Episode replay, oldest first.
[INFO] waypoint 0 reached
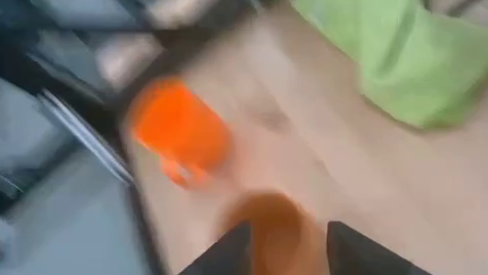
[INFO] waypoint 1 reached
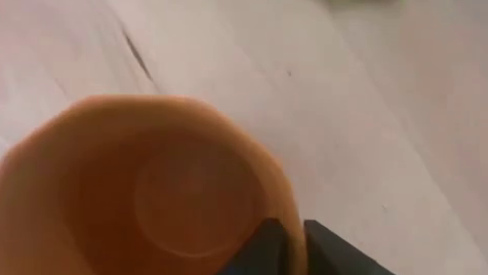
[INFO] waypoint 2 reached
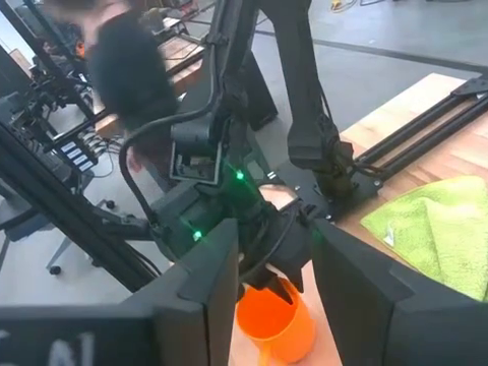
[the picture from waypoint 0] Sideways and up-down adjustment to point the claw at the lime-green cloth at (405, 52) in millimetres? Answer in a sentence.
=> The offset is 129 mm to the right and 60 mm up.
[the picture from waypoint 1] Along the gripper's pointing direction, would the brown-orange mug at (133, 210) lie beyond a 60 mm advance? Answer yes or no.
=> No
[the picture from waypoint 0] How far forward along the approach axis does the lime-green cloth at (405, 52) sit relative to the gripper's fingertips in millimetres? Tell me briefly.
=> Around 269 mm to go.
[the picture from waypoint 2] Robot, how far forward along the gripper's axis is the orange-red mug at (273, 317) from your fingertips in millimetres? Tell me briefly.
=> Roughly 257 mm ahead of the tips.
